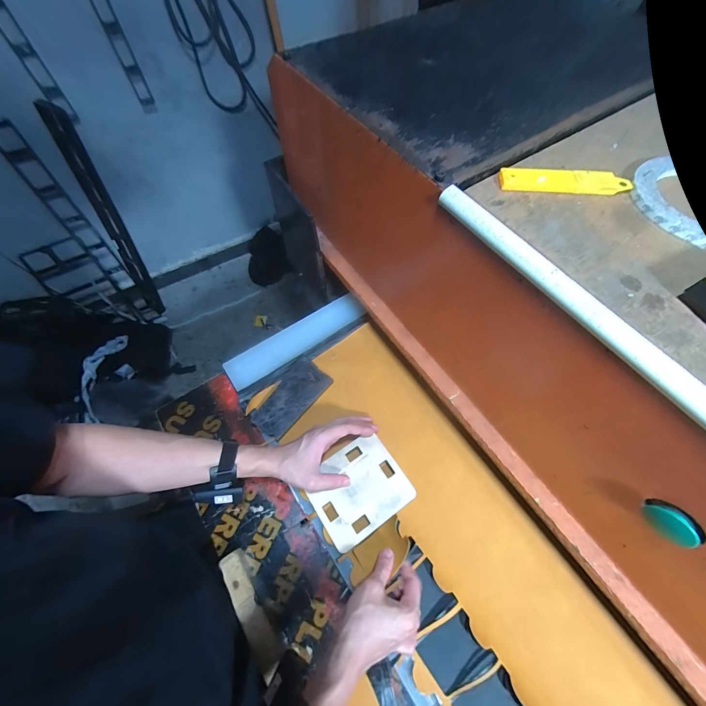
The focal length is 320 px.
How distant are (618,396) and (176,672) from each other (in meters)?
0.45

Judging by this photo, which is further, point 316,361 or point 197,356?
point 197,356

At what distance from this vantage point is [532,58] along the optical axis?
44.8cm

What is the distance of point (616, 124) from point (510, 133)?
5.32 inches

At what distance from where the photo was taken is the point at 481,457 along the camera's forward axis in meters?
0.56

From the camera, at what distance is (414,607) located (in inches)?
15.44

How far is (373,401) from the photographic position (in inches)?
23.41

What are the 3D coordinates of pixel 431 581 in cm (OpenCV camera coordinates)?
(11.4, 33.4, 46.3)

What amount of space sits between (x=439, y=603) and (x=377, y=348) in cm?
41.8

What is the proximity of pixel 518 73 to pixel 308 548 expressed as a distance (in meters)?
0.76

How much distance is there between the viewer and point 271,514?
0.53 metres

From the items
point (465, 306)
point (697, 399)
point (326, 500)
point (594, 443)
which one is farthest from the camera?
point (326, 500)

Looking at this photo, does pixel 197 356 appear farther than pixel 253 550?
Yes

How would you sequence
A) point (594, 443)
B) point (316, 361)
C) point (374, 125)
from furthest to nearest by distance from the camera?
point (316, 361) → point (374, 125) → point (594, 443)

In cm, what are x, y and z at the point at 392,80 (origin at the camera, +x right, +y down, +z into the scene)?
(5.4, -36.6, 42.6)

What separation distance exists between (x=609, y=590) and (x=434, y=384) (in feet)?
1.08

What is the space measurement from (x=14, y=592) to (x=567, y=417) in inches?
18.27

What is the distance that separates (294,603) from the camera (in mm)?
481

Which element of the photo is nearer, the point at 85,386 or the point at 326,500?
the point at 326,500

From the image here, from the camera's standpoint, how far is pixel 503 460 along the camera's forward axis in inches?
17.90

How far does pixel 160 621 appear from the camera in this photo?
0.28m

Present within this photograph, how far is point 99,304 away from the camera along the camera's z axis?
1.63m

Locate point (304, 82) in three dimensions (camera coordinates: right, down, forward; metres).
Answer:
(-0.061, -0.340, 0.399)
